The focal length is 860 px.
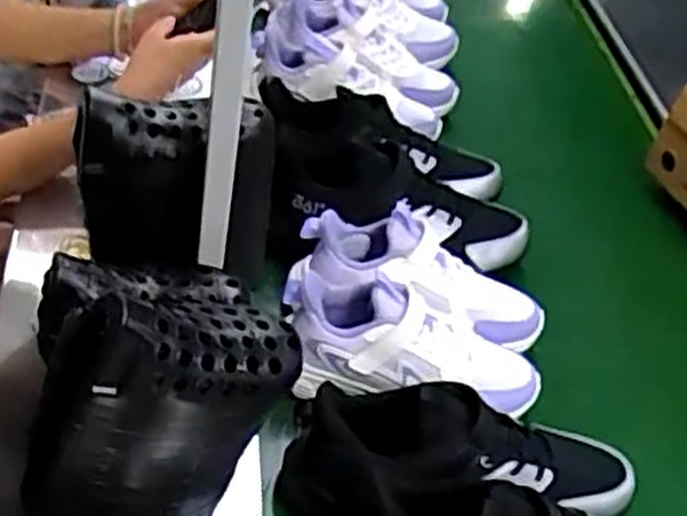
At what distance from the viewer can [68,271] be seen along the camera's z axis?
1.818 feet

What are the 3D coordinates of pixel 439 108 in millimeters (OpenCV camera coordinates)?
(117, -186, 1137)

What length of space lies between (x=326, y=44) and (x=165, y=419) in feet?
2.269

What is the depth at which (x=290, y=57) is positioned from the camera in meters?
1.088

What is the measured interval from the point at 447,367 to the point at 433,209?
20.0 cm

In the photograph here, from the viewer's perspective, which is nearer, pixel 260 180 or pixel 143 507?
pixel 143 507

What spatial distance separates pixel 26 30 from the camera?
1151mm

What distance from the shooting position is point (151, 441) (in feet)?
1.622

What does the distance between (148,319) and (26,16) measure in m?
0.844

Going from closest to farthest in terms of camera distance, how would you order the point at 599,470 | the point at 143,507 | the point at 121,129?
the point at 143,507 → the point at 121,129 → the point at 599,470

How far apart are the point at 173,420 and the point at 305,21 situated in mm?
788

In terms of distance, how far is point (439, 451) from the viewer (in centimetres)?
64.7

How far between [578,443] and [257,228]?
0.343 m

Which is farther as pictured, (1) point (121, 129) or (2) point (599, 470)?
(2) point (599, 470)

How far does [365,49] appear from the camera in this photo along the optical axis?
1.153 m

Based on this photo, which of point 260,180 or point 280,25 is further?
point 280,25

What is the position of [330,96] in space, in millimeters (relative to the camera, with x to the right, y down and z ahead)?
(-17, -180, 1003)

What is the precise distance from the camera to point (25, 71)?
153.4 cm

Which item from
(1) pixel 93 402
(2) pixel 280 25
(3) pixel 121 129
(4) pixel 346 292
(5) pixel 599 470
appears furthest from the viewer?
(2) pixel 280 25

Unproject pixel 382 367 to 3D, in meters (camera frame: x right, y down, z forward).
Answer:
(0.033, 0.096, 0.755)

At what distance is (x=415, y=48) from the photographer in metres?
1.221

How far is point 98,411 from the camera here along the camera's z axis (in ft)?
1.523

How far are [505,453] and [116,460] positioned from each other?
312 millimetres
